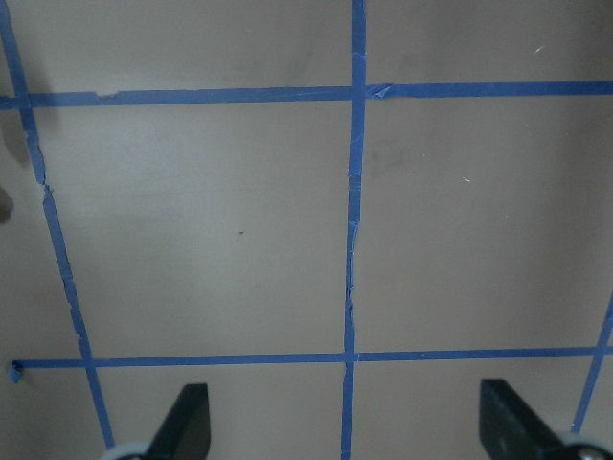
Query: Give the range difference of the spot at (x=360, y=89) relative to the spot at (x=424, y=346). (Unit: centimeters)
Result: Approximately -8.9 cm.
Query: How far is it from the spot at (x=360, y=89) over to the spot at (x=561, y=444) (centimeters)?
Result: Approximately 26.1 cm.
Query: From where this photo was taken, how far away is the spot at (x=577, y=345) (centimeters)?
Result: Approximately 40.9 cm.
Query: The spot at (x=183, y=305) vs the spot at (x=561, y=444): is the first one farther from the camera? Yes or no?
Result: Yes.
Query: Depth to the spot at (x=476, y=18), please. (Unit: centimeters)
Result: Approximately 30.2 cm.
